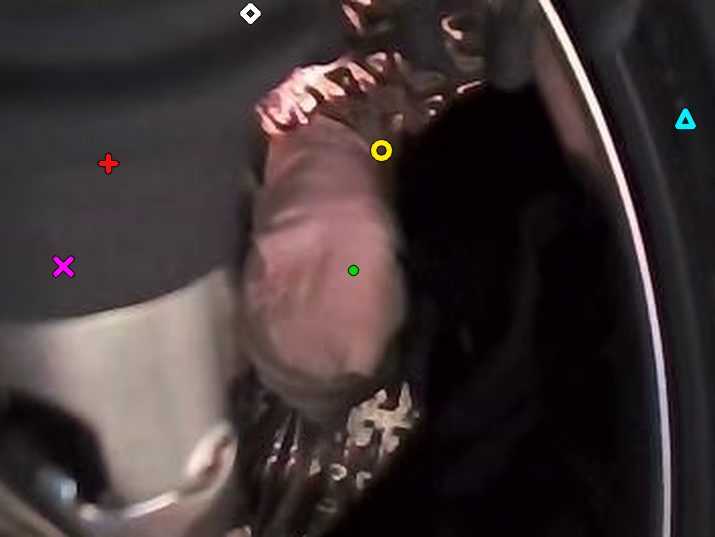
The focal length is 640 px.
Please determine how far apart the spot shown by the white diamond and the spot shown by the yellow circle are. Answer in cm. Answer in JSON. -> {"value_cm": 30.4}
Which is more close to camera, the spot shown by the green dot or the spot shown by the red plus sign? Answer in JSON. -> {"value": "spot shown by the red plus sign"}
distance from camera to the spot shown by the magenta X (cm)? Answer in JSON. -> {"value_cm": 7.6}
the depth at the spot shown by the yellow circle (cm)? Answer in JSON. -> {"value_cm": 36.7}
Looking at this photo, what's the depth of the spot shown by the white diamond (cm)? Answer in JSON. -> {"value_cm": 6.6}
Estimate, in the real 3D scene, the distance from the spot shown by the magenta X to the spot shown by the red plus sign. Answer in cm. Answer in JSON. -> {"value_cm": 1.5}
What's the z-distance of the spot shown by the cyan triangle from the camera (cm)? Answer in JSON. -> {"value_cm": 14.9}
